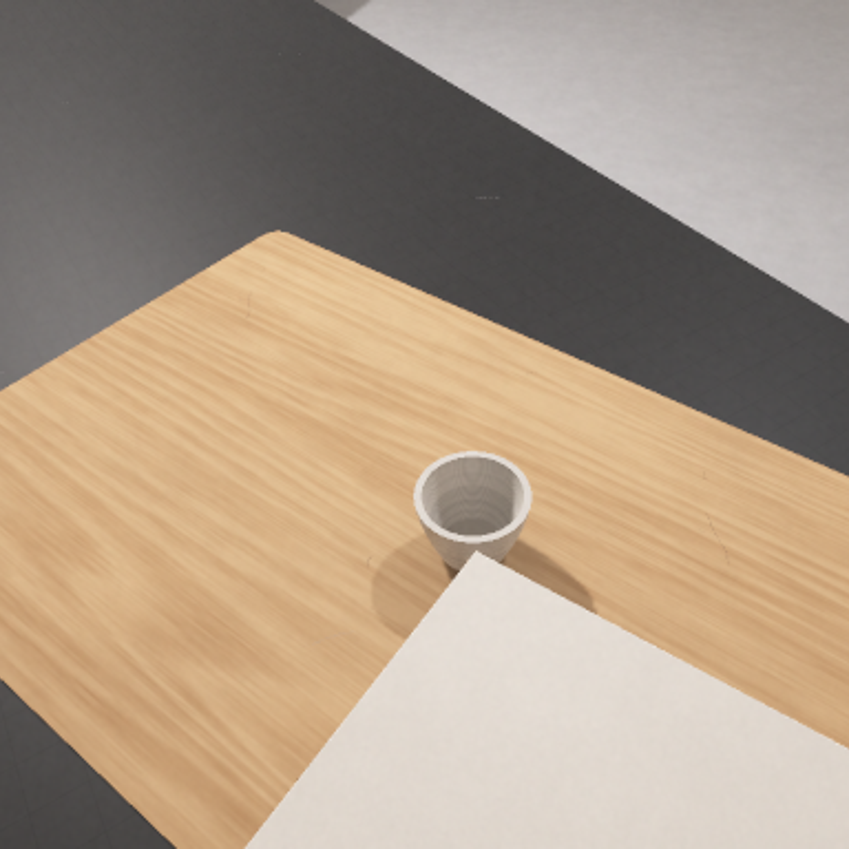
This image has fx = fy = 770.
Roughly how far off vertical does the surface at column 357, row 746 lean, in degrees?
90
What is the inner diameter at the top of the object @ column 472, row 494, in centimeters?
4.1
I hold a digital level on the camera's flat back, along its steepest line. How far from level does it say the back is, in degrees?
45
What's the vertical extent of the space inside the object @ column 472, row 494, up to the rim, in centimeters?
3.1
